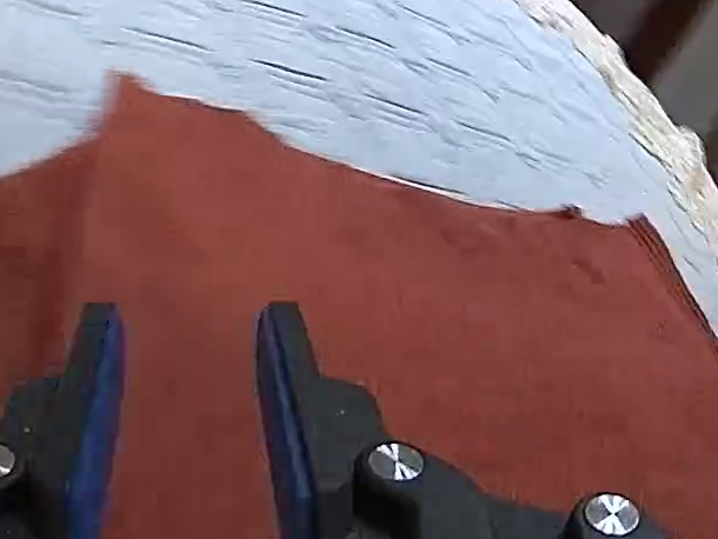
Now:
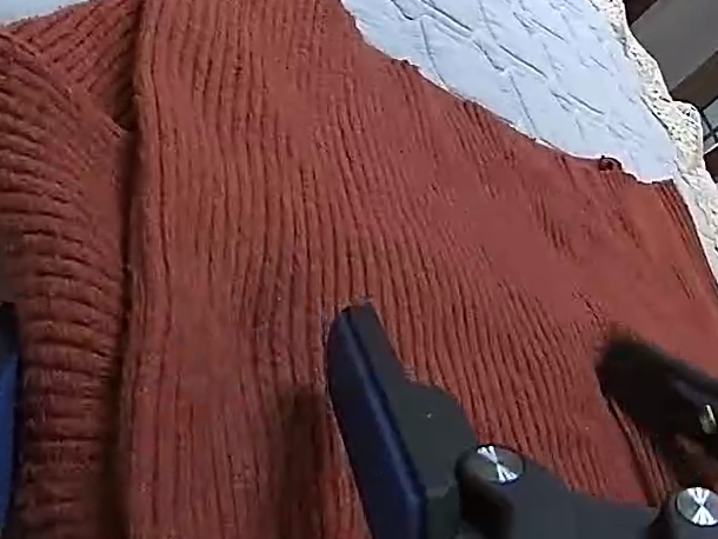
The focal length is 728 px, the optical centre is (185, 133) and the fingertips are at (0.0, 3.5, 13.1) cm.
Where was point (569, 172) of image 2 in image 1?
[514, 229]
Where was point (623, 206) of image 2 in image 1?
[579, 249]
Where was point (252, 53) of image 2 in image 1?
[170, 183]
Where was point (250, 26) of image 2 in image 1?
[175, 162]
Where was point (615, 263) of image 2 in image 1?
[567, 302]
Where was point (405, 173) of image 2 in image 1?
[329, 261]
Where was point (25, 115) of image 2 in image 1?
out of view
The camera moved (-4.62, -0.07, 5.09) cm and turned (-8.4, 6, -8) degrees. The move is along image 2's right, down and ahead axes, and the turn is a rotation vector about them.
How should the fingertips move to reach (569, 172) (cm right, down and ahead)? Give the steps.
Same point in image 1: (514, 229)
Lens distortion: too large to triangulate
Estimated depth ~ 27.2 cm
Right of the camera ~ 16.0 cm
Down from the camera ~ 1.6 cm
Offset = (right, down, depth) - fingertips = (16.0, 1.6, 27.2) - (0.0, 3.5, 13.1) = (16.0, -1.9, 14.1) cm
Between the fingers? no
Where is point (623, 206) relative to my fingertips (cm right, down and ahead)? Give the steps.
Same point in image 1: (579, 249)
Lens distortion: too large to triangulate
Estimated depth ~ 28.1 cm
Right of the camera ~ 19.6 cm
Down from the camera ~ 3.3 cm
Offset = (right, down, depth) - fingertips = (19.6, 3.3, 28.1) - (0.0, 3.5, 13.1) = (19.6, -0.2, 15.0) cm
Between the fingers? no
